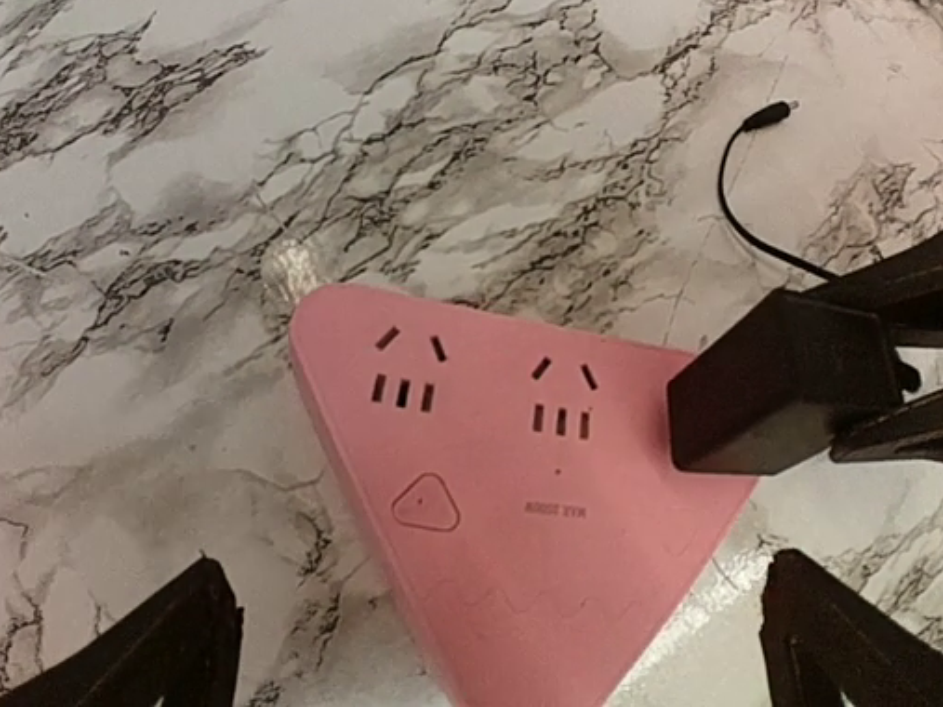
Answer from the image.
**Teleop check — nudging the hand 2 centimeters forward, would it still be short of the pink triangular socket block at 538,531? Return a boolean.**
true

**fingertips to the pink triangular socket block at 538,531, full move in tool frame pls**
right: 1.0 centimeters / down: 3.0 centimeters / forward: 4.3 centimeters

